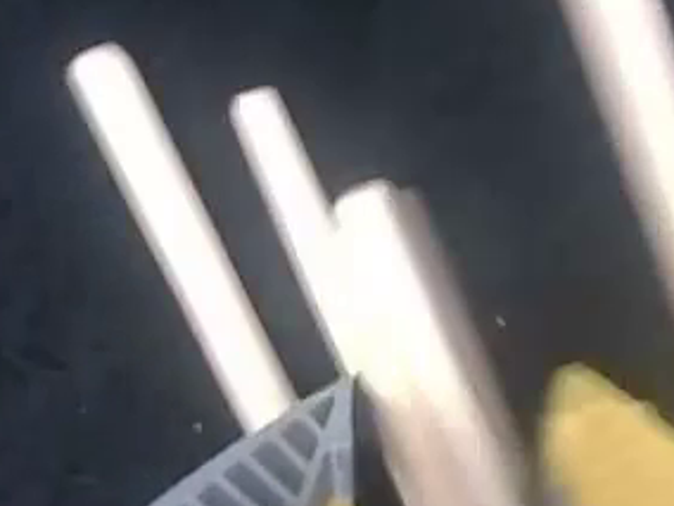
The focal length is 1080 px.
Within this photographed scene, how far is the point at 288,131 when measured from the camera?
0.119m

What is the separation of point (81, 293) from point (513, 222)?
49mm

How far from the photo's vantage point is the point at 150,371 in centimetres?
12.6

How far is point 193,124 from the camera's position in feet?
0.392

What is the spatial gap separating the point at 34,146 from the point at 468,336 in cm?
5.1

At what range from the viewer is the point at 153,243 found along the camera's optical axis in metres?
0.123

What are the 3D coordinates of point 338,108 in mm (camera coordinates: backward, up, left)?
(-119, 16, 0)

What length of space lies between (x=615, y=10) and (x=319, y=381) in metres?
0.053

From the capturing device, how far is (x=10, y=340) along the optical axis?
12.6 cm

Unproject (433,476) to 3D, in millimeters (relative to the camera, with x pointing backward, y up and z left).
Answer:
(-121, -25, -11)

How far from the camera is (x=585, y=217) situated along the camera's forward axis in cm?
12.1

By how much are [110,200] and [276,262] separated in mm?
19

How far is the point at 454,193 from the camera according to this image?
121 millimetres

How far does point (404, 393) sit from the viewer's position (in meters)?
0.122

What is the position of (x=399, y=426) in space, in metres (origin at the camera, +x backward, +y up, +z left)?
(-0.121, -0.019, -0.007)

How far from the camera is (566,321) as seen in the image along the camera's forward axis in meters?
0.123
